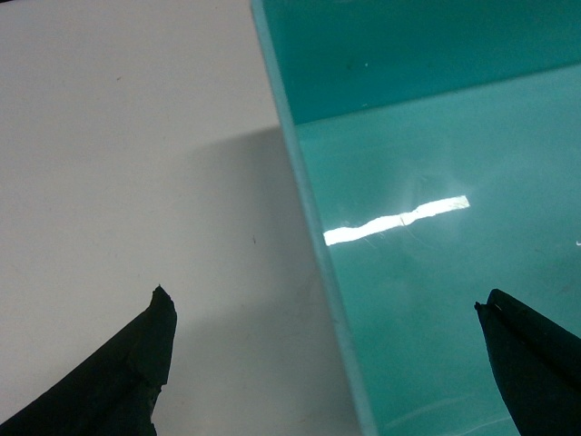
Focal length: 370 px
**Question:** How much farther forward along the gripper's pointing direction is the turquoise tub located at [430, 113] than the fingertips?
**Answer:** approximately 6.2 in

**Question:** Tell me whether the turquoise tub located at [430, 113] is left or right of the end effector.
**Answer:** right

